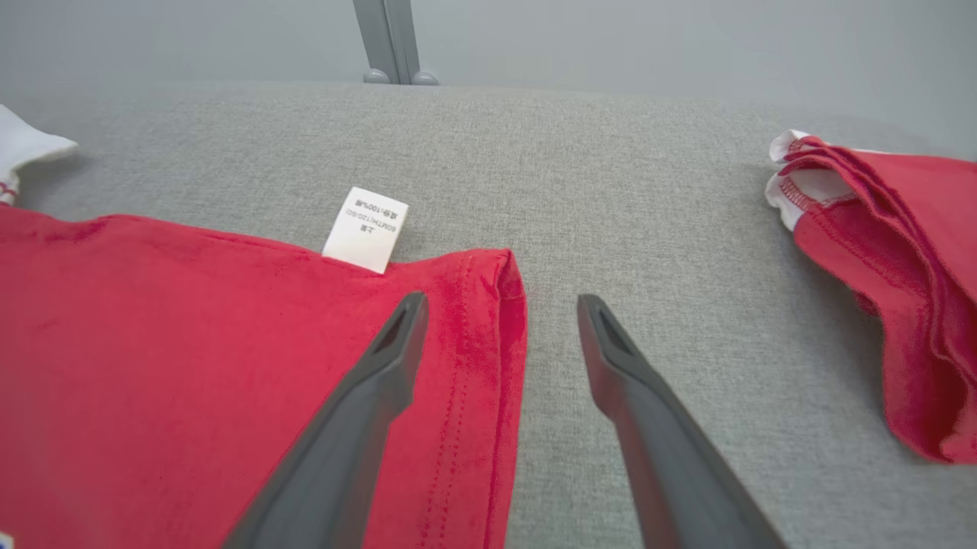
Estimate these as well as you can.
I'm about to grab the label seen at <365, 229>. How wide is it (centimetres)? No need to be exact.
3 cm.
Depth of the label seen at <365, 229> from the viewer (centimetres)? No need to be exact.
16 cm.
